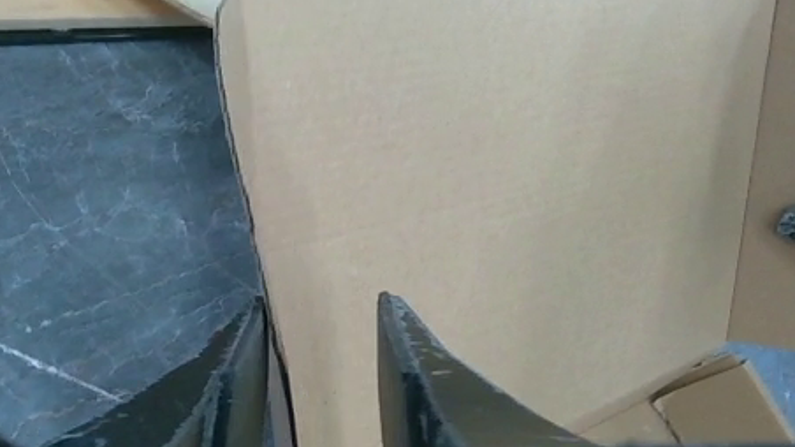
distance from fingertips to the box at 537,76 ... 11 cm.
